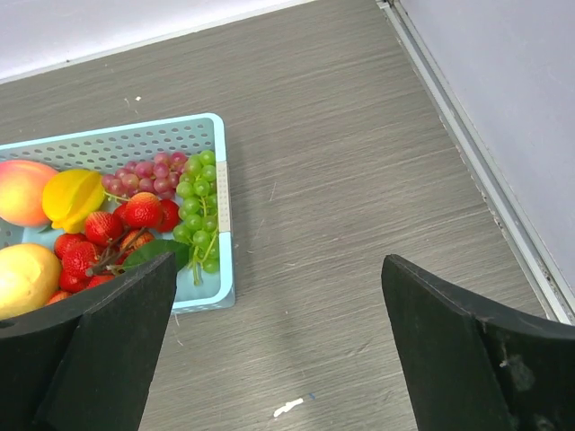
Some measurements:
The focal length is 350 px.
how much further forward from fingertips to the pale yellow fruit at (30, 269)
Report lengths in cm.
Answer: I'd say 10.8 centimetres.
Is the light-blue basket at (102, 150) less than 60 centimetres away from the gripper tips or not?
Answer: Yes.
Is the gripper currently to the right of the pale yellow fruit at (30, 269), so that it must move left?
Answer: Yes.
